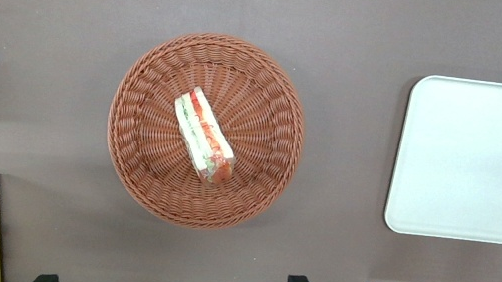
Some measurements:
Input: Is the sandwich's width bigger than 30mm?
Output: Yes
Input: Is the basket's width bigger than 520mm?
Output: No
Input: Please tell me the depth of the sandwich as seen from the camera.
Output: 535mm
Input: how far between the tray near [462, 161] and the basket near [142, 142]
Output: 528mm
